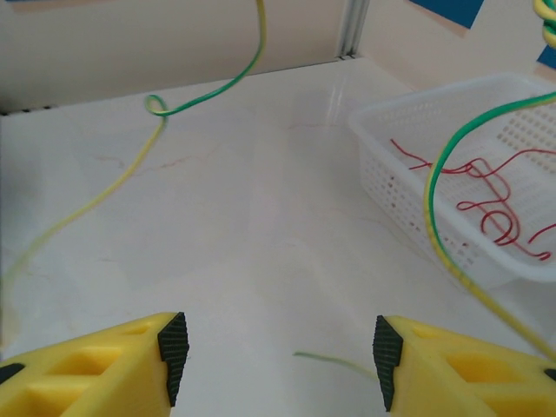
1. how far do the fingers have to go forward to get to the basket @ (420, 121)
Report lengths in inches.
15.8
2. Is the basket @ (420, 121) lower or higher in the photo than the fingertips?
Higher
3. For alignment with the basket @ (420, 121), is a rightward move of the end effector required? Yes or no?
Yes
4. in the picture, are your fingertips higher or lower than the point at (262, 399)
Higher
